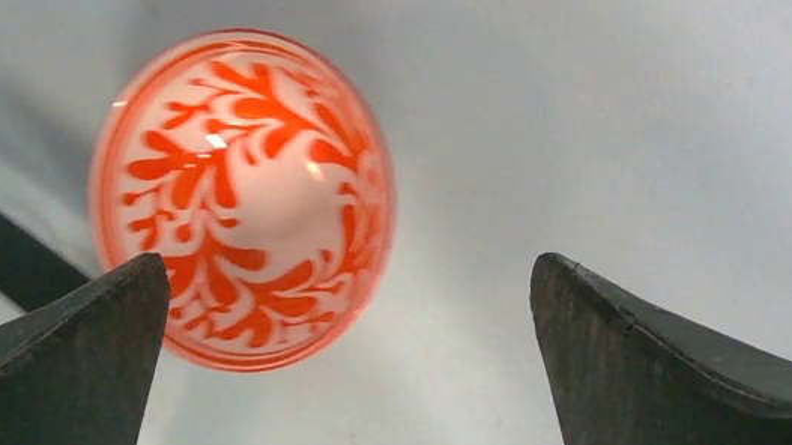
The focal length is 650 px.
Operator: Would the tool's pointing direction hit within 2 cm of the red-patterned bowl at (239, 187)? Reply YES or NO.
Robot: NO
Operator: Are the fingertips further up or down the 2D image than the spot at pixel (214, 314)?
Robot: up
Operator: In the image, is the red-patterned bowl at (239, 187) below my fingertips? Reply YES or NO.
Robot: NO
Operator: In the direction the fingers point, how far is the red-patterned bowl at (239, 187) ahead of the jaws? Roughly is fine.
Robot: 6 cm
